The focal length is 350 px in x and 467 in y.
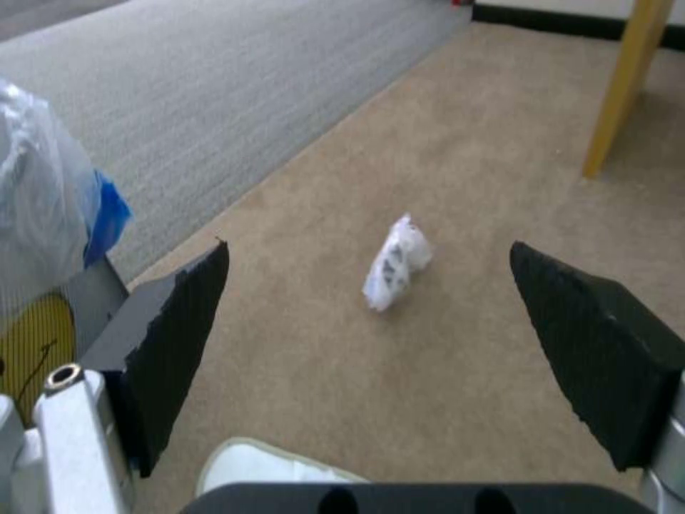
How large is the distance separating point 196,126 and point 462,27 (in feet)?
3.22

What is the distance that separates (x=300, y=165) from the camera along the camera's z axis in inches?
31.83

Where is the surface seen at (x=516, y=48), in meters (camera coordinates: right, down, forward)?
(0.556, -0.500, 1.101)

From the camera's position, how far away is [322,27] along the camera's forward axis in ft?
4.83

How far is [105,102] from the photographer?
120.6 centimetres

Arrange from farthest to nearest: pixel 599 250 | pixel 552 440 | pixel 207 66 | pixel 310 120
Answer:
pixel 207 66
pixel 310 120
pixel 599 250
pixel 552 440

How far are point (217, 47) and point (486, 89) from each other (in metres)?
1.11

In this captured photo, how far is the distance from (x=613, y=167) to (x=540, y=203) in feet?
0.60

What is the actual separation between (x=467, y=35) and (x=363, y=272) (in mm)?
968

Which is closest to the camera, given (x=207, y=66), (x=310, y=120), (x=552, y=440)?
(x=552, y=440)

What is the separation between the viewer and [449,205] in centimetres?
66.0

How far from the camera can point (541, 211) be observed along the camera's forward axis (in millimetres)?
620

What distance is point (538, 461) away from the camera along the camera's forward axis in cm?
37.6

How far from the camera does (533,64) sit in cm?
101.1

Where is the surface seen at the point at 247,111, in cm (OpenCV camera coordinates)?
(-28.8, -32.5, 103.5)

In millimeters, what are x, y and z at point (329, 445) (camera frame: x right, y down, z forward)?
(-17, 172, 414)

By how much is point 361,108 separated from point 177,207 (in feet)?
1.69

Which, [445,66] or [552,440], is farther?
[445,66]

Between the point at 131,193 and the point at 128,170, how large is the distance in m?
0.11

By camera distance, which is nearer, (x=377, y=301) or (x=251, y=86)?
(x=377, y=301)

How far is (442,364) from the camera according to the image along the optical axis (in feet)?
1.51

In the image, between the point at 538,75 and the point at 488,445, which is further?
the point at 538,75

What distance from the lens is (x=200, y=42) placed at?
152.8 cm
